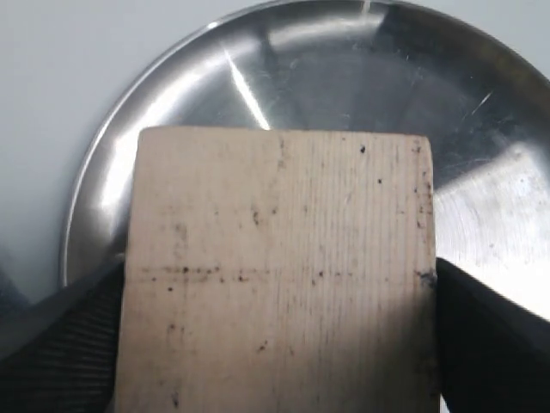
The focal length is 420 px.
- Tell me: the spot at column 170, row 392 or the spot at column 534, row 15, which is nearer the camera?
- the spot at column 170, row 392
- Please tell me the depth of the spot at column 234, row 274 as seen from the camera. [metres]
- around 0.103 m
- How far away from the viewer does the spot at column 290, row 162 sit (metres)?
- around 0.109 m
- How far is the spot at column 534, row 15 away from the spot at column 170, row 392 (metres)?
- around 0.281 m
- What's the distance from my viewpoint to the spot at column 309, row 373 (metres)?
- around 0.099 m
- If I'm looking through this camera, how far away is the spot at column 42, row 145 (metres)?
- around 0.222 m
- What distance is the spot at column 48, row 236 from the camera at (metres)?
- around 0.207 m
